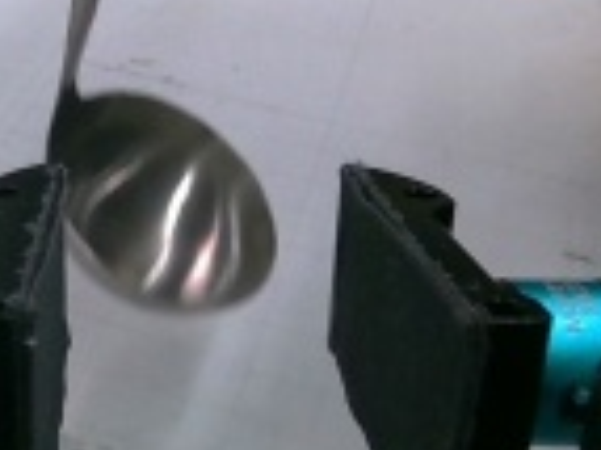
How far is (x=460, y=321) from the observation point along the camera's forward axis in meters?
0.08

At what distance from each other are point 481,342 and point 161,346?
0.718 feet

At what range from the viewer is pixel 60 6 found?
0.43 meters

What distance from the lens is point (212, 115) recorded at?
15.02 inches

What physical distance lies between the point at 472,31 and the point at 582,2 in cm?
8.0

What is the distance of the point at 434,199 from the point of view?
102 millimetres

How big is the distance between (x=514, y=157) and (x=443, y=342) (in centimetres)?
32.6

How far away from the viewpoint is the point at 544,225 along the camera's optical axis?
1.207ft

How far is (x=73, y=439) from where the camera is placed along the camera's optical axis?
10.04 inches

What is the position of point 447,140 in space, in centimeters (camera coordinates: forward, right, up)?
(39.7, 5.8, 3.5)

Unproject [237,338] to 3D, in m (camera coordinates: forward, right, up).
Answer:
(0.296, -0.021, -0.036)

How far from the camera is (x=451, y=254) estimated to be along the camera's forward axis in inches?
3.50

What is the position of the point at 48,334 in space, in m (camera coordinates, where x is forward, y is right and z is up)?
(0.082, -0.023, -0.010)

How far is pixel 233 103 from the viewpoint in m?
0.39

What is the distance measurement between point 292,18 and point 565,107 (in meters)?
0.13

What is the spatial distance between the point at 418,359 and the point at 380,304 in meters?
0.01

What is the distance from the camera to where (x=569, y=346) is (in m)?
0.08
